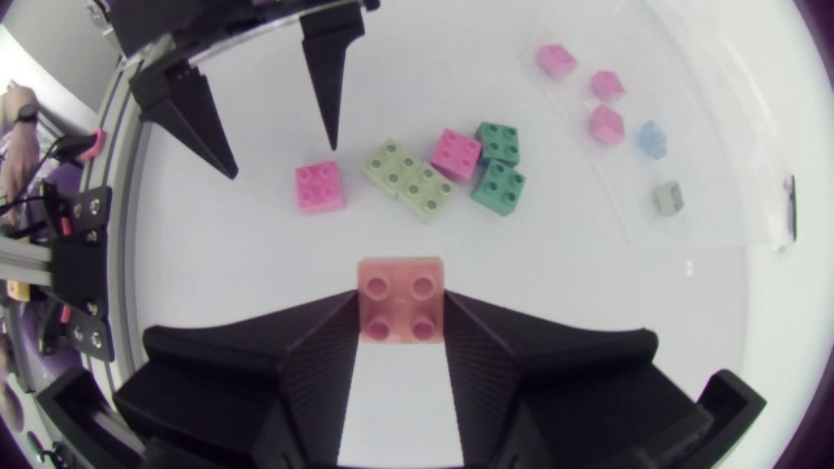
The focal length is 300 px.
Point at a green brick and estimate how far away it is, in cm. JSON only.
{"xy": [497, 194], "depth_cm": 20.9}
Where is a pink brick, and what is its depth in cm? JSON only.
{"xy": [400, 282], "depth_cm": 9.8}
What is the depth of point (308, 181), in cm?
20.1
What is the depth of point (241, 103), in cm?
23.2
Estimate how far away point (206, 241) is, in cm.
20.4
